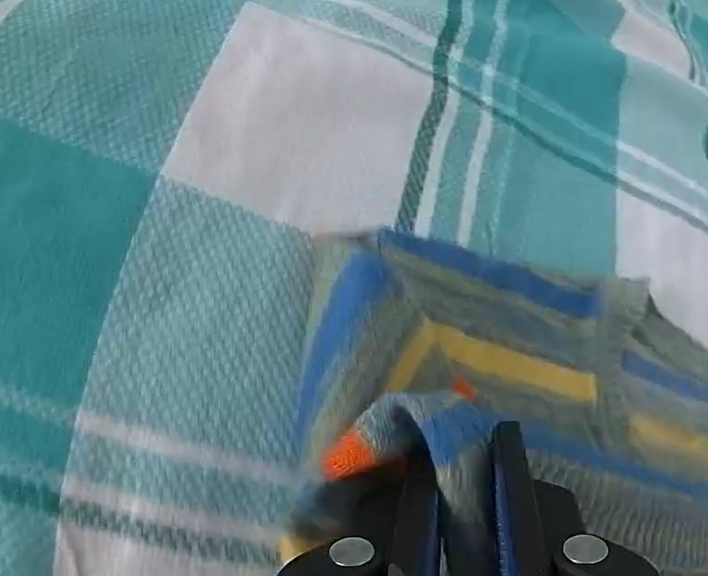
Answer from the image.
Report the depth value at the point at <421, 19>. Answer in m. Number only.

0.20

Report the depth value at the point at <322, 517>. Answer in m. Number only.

0.13

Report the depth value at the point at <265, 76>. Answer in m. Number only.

0.17

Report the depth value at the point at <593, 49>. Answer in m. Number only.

0.24

